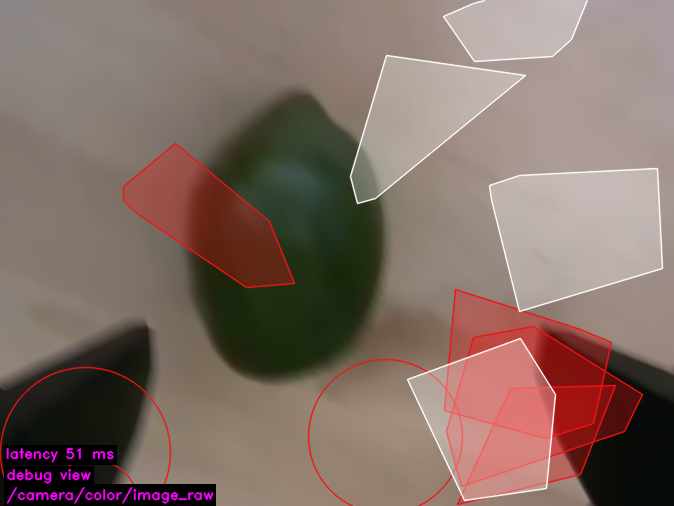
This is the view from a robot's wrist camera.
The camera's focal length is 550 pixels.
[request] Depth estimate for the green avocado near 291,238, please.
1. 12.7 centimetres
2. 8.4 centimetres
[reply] 1
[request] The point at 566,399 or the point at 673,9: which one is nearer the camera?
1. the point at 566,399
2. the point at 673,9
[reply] 1
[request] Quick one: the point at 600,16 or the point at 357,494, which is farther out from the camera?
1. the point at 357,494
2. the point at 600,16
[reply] 1
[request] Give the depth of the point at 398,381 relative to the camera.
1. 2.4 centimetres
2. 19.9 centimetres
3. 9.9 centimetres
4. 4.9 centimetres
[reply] 2
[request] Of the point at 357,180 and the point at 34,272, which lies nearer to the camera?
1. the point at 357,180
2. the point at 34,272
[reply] 1
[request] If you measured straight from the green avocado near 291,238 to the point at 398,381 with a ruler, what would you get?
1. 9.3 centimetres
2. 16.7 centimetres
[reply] 1
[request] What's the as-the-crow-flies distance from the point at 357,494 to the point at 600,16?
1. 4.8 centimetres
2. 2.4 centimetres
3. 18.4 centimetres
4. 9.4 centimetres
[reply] 3
